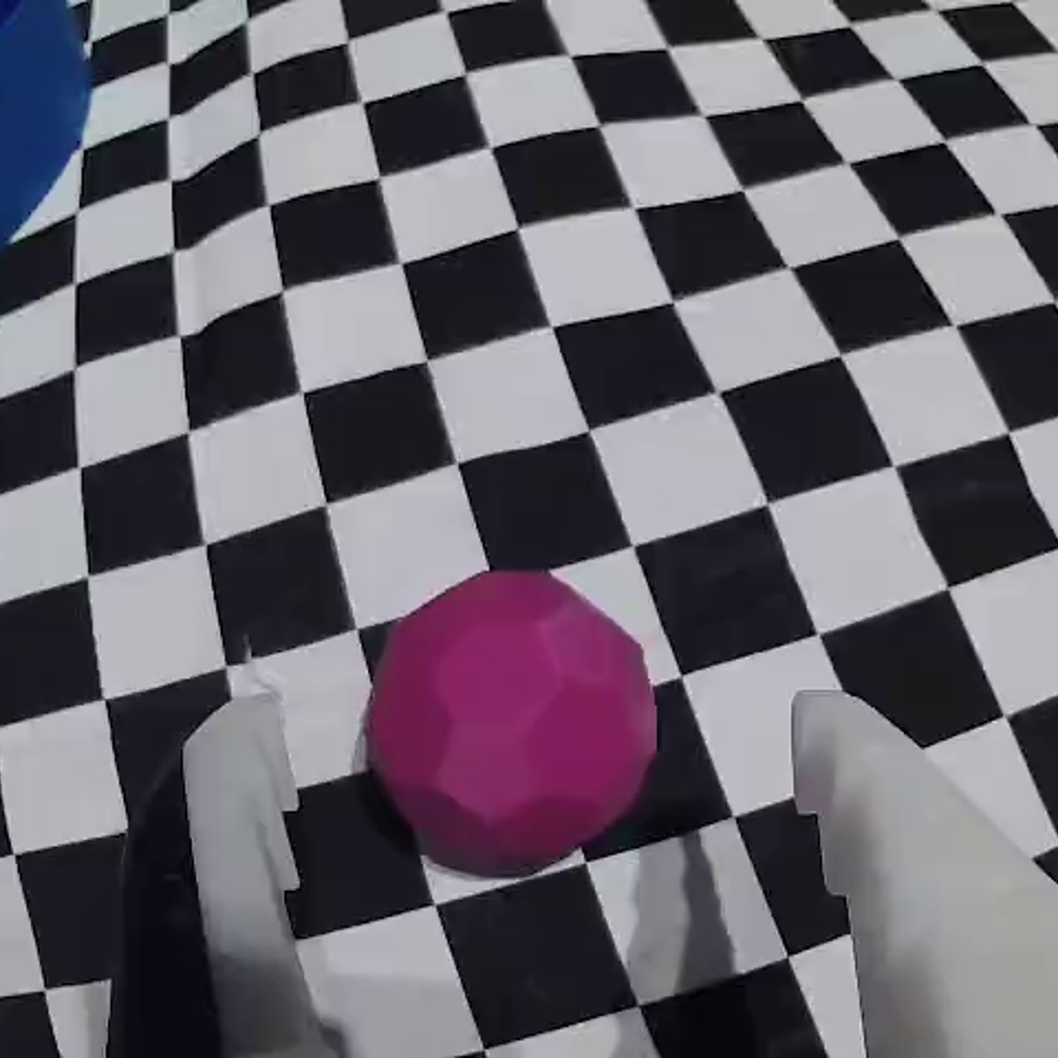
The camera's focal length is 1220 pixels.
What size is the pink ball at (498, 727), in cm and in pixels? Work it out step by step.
Physical span ≈ 3.3 cm
Endpoints: (390, 795), (635, 642)
Span in pixels = √((635 - 390)² + (795 - 642)²) = 289 px
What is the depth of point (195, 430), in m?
0.172
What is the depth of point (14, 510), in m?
0.164
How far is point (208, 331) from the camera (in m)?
0.182
